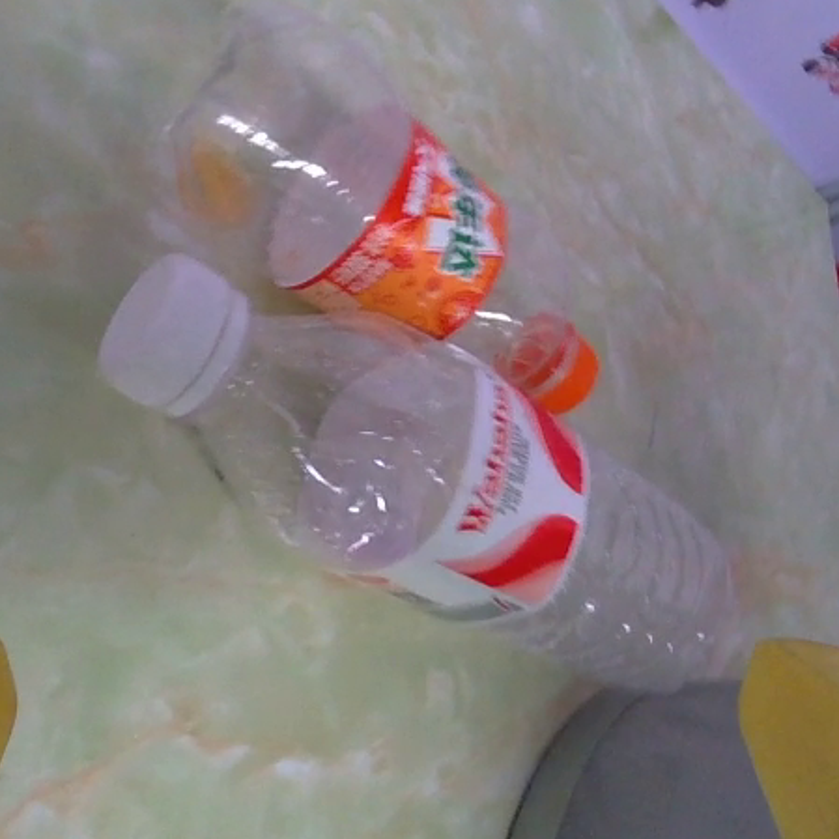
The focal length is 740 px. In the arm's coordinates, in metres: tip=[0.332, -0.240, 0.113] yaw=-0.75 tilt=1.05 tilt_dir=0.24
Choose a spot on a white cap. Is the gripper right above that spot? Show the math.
White cap: at (172, 341)
Spot straight below the gripper: (72, 625)
Offset right in the picture ~ -0.005 m (as if seen from straight overhead; perspective puts the point's pixel right of the landing spot)
Offset up in the picture ~ 0.054 m
Picture right, in the arm's axes = (cos(yaw), sin(yaw)) = (cos(-0.75), sin(-0.75)) = (0.732, -0.682)
Picture up, in the arm's axes = (-sin(yaw), cos(yaw)) = (0.682, 0.732)
Move = offset right * picture right + offset up * picture up = -0.005 * (0.732, -0.682) + 0.054 * (0.682, 0.732) = (0.033, 0.043) m
Target = tip + move = (0.332, -0.240) + (0.033, 0.043) = (0.365, -0.197) m
Length of the move = sqrt(0.033**2 + 0.043**2) = 0.054 m
Lined up (within 0.02 m)? 0.054 >= 0.02, so no
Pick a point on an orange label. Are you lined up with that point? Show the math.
Orange label: at (426, 262)
Spot straight below the gripper: (72, 625)
Offset right in the picture ~ 0.057 m
Offset up in the picture ~ 0.090 m
Picture right, in the arm's axes = (cos(yaw), sin(yaw)) = (cos(-0.75), sin(-0.75)) = (0.732, -0.682)
Picture up, in the arm's axes = (-sin(yaw), cos(yaw)) = (0.682, 0.732)
Move = offset right * picture right + offset up * picture up = 0.057 * (0.732, -0.682) + 0.090 * (0.682, 0.732) = (0.103, 0.027) m
Target = tip + move = (0.332, -0.240) + (0.103, 0.027) = (0.435, -0.213) m
Length of the move = sqrt(0.103**2 + 0.027**2) = 0.106 m
Lined up (within 0.02 m)? 0.106 >= 0.02, so no
